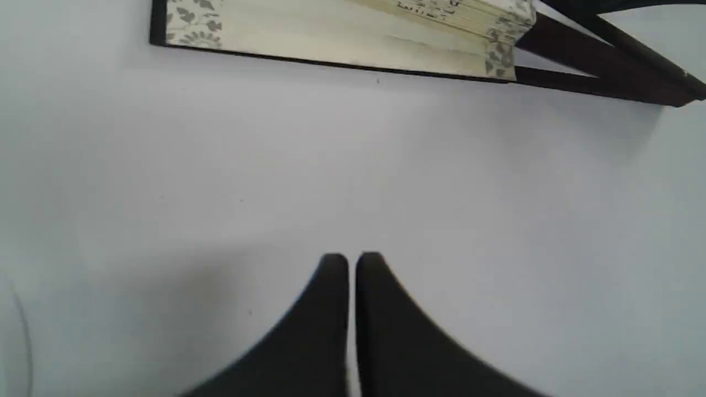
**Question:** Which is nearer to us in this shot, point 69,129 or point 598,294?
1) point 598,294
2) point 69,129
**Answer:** 2

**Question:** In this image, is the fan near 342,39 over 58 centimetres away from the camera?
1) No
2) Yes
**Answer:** 1

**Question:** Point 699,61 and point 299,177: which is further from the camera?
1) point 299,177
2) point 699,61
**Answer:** 2

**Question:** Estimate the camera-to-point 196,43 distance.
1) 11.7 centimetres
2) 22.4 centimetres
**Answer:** 2

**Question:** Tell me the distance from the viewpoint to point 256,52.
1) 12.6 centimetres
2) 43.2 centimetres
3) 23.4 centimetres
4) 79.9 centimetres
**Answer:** 3

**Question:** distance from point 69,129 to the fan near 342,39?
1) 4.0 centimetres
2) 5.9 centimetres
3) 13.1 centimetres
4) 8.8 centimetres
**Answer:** 3

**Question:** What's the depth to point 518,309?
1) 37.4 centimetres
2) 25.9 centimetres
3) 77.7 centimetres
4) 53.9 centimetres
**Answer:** 2

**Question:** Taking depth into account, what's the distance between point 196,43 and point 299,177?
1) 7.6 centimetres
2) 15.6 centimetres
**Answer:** 1

